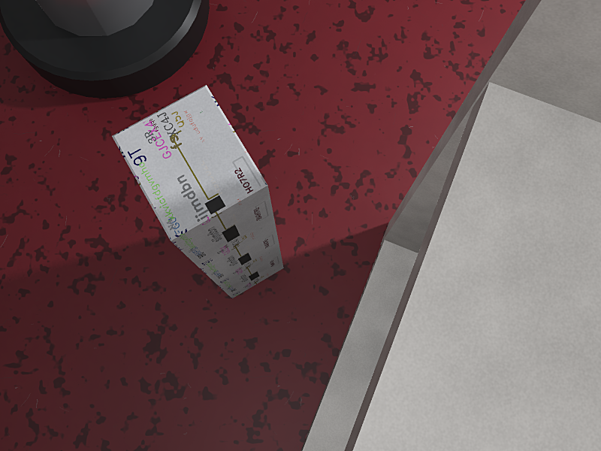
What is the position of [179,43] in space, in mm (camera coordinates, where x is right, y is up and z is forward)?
(-82, 124, 402)

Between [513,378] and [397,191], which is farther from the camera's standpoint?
[397,191]

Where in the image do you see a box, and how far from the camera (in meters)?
[205, 190], 0.211 meters

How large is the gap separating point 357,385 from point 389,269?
0.248 feet

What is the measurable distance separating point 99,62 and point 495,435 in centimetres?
34.6

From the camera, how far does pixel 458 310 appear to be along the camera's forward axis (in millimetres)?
154

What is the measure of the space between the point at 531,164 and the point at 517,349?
0.051 metres

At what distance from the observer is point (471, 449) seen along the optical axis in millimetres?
147

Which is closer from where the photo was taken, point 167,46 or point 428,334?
point 428,334

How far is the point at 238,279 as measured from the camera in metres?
0.343

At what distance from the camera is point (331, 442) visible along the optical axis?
0.356 metres

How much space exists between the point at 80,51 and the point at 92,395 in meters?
0.226

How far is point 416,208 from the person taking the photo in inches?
11.80

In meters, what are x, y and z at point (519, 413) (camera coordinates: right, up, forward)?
(0.055, -0.047, 0.149)

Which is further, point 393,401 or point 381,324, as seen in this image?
point 381,324

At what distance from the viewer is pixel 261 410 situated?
1.236 feet

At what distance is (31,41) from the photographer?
397 millimetres

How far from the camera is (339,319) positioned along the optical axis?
1.278 ft
